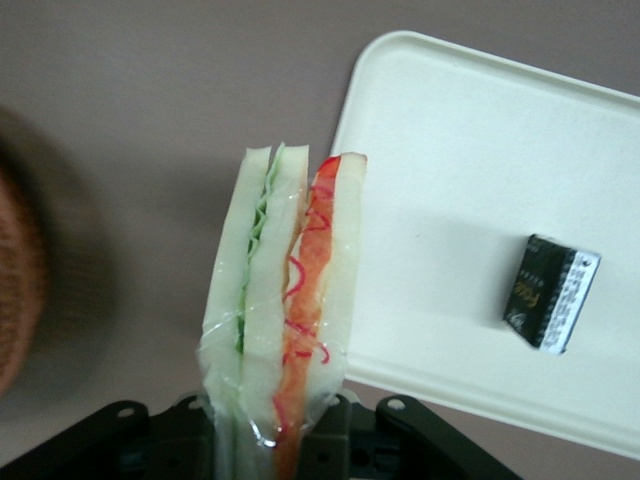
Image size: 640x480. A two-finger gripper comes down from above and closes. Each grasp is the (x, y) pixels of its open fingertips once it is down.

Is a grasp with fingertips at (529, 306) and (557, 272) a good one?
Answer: No

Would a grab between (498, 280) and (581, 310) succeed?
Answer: Yes

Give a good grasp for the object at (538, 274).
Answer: [[506, 335], [581, 240]]

